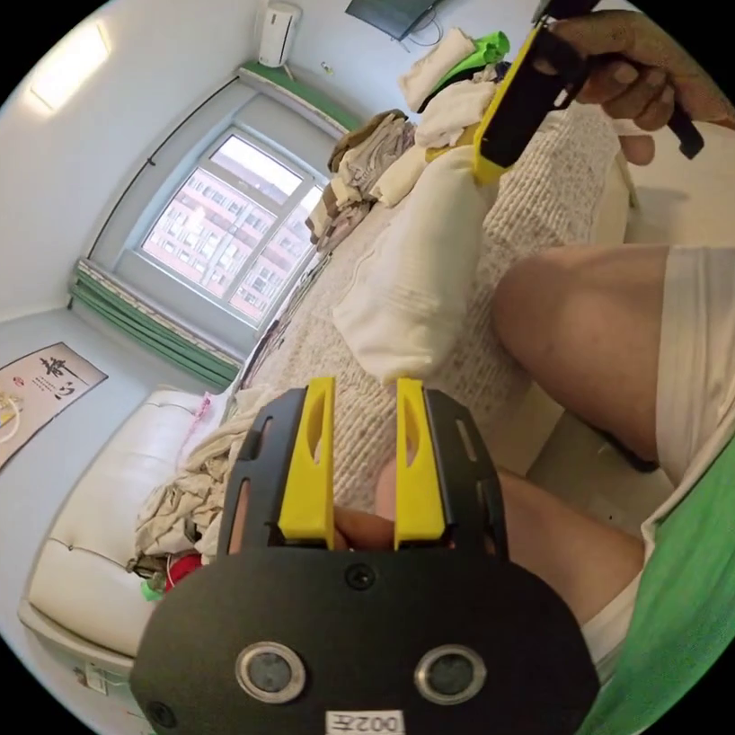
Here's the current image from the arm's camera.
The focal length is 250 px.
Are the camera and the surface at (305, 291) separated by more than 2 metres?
No.
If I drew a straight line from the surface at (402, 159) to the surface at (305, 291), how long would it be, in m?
Best guess: 0.712 metres.
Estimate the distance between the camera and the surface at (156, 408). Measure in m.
1.430 metres.
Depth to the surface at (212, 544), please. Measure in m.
I'd say 0.341 metres.
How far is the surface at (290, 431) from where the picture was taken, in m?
That's 0.088 metres.
